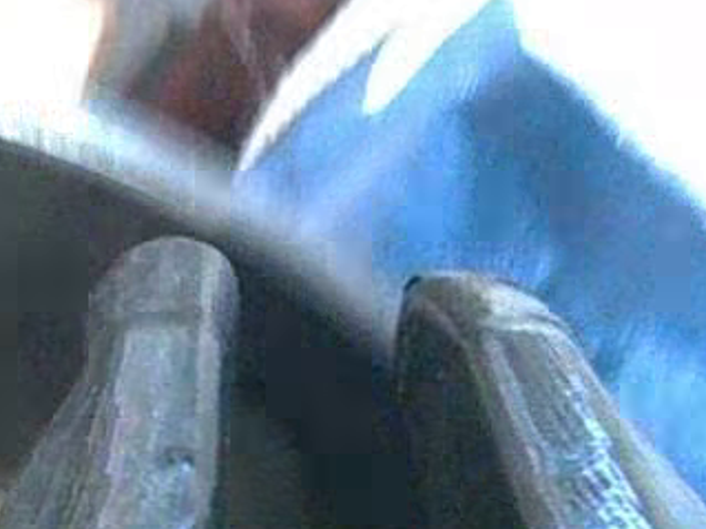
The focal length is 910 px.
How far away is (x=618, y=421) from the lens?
0.233ft

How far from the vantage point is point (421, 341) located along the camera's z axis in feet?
0.286

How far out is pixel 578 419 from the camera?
70mm

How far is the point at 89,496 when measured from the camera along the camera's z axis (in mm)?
60

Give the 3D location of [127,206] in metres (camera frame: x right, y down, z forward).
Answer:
(-0.044, -0.011, 0.170)

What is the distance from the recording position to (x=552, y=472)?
2.59 inches

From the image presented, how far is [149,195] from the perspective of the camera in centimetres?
16.8

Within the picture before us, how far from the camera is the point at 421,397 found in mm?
88

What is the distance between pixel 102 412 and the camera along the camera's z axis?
6.6 centimetres

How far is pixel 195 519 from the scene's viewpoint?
0.060 m
